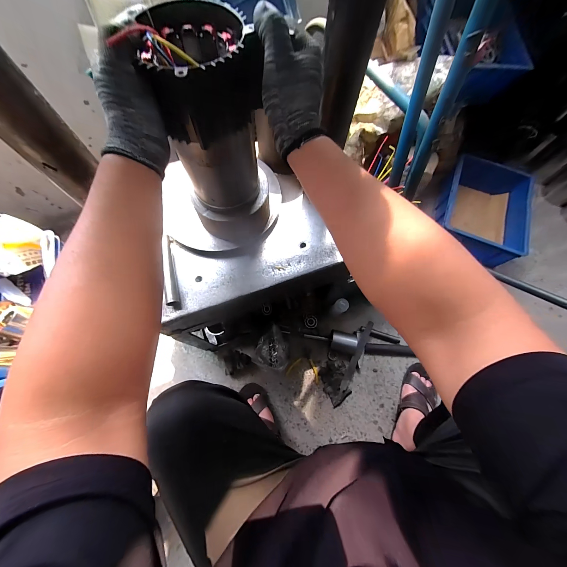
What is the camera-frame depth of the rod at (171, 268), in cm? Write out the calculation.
Edge pixels: (165, 234), (173, 307)
Physical span across the view ~ 14.4 cm
Span in pixels = sqrt((173 - 165)**2 + (307 - 234)**2) = 73 px
Focal length ~ 250 px
Distance = focal length * physical span / span in pixels = 250 * 14.4 / 73 = 49.3 cm
